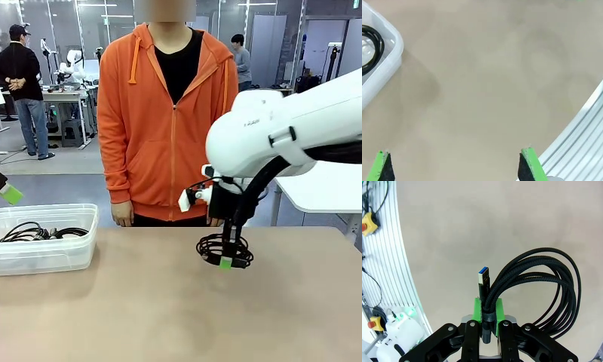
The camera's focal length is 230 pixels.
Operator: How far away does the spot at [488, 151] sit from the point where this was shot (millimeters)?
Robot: 478 mm.
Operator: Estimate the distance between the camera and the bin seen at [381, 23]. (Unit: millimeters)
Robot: 389 mm.
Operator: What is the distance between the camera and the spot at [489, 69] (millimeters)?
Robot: 514 mm.
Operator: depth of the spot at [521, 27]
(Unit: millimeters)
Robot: 548 mm.
